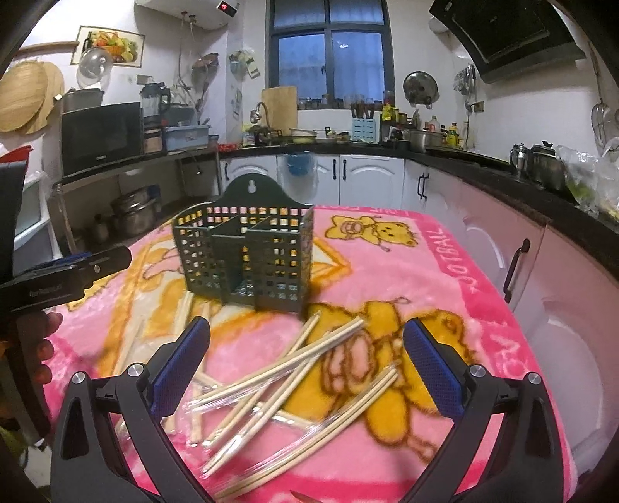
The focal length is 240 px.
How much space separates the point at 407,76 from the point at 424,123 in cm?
43.2

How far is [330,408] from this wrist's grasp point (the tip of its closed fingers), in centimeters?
10.7

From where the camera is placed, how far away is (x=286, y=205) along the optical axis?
0.996 ft

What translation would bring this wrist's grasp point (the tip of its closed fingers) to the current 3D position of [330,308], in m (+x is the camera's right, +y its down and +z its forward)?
(0.028, 0.032, 0.161)

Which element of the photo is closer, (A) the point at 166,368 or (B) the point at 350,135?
(A) the point at 166,368

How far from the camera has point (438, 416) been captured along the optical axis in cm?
14.8

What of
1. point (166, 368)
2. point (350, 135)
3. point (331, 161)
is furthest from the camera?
point (350, 135)

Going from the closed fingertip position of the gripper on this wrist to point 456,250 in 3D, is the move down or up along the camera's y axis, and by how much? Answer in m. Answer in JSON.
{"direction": "up", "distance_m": 0.045}

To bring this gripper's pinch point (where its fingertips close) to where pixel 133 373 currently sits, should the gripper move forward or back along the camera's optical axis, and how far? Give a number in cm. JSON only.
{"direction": "back", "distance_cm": 7.3}

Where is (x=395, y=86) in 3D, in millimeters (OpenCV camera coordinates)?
(734, -1386, 1502)

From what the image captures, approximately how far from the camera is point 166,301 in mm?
301

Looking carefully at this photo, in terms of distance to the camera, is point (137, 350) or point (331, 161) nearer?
point (137, 350)

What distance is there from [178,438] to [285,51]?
2571 millimetres

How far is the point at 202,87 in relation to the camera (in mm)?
1460

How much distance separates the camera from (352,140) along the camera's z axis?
5.714ft

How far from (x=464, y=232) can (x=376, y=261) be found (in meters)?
0.363

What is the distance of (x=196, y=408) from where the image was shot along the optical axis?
160 millimetres

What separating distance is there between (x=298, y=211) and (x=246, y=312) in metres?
0.146

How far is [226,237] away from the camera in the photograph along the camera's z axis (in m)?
0.260

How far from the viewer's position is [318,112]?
1.743 m

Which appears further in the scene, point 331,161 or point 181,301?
point 331,161

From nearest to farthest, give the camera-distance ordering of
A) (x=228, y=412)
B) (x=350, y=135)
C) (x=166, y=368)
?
(x=166, y=368) → (x=228, y=412) → (x=350, y=135)

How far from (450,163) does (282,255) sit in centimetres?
65.1

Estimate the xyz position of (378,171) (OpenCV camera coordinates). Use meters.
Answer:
(0.443, -0.509, 1.359)

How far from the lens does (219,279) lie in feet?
0.941

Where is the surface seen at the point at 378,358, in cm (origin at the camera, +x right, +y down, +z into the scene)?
(7.3, 10.7, 21.9)

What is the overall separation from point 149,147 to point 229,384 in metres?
1.213
